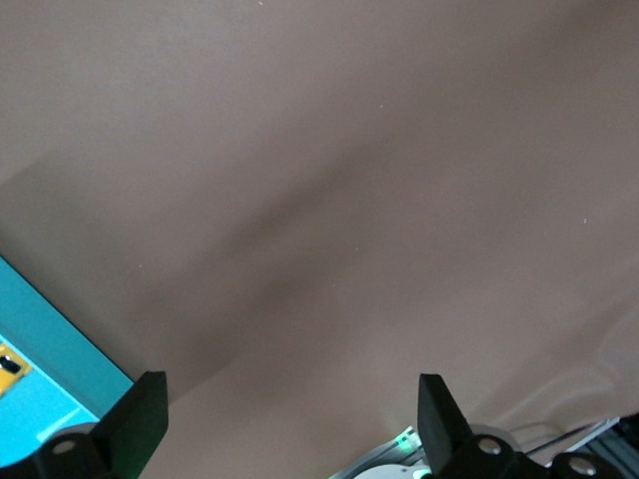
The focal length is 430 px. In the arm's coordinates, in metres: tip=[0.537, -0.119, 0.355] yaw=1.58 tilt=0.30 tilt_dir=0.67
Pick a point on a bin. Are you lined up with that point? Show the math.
Bin: at (49, 338)
Going straight down, the gripper lands at: (254, 177)
Offset right in the image ≈ -0.229 m
Offset up in the image ≈ -0.148 m
Image right, in the arm's axes = (cos(yaw), sin(yaw)) = (cos(1.58), sin(1.58)) = (-0.009, 1.000)
Image up, in the arm's axes = (-sin(yaw), cos(yaw)) = (-1.000, -0.009)
Move = offset right × image right + offset up × image up = -0.229 × (-0.009, 1.000) + (-0.148) × (-1.000, -0.009) = (0.150, -0.228) m
Goal = tip + move = (0.537, -0.119) + (0.150, -0.228) = (0.687, -0.347) m
Length of the move = √(0.150² + (-0.228)²) = 0.273 m
Lined up (within 0.02 m)? 0.273 ≥ 0.02, so no
